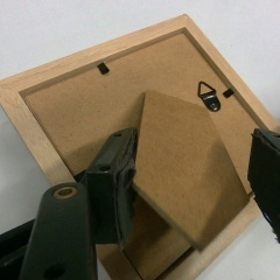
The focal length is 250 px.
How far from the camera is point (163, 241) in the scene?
110 mm

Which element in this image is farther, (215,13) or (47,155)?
(215,13)

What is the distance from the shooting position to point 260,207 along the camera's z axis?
8.6cm

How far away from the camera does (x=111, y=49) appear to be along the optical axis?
138 mm

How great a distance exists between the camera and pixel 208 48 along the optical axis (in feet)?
0.50

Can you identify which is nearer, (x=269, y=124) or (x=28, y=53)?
(x=269, y=124)

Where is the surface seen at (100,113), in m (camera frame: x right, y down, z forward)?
(-0.019, -0.013, 0.128)

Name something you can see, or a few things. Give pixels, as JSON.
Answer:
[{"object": "metal hanger", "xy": [209, 94]}]

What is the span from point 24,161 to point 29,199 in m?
0.02

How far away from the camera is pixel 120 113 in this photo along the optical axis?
12.9cm

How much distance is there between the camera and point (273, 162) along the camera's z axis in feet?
0.25

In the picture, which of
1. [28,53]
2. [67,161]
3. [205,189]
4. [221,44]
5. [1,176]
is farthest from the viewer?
[221,44]

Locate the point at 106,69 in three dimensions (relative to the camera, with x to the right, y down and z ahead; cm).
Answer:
(-1.7, -3.7, 13.6)

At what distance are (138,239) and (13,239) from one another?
0.06 m

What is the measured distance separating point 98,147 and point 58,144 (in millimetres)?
17

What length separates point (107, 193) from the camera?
2.74 inches

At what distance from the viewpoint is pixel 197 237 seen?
8.0cm

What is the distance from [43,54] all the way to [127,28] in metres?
0.06
